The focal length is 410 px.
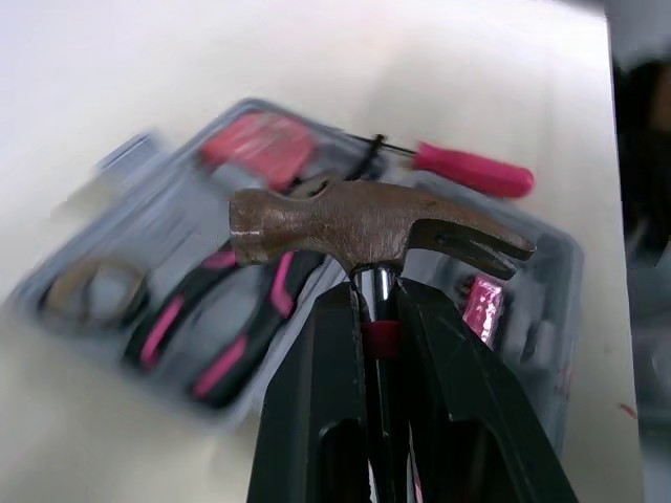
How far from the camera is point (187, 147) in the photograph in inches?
9.89

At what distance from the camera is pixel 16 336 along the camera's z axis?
186 millimetres

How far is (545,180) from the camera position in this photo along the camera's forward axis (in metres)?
0.32

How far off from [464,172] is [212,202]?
0.17 m

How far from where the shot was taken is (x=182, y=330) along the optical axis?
18.8 centimetres

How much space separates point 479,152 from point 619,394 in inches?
7.49

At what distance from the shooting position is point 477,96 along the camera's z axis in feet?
1.23

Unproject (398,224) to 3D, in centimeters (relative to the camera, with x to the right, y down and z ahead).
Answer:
(1.4, -0.7, 10.2)

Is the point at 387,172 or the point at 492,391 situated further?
the point at 387,172

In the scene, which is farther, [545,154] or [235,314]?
[545,154]

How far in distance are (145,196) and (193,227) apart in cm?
3.4

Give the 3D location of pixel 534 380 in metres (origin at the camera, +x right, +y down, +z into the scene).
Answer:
(0.095, 0.063, 0.202)

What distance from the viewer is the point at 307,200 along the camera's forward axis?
10.6cm

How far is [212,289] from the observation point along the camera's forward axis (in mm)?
202

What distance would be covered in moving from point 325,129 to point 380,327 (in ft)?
0.71

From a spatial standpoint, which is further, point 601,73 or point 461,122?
point 601,73

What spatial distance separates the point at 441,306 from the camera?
3.19 inches
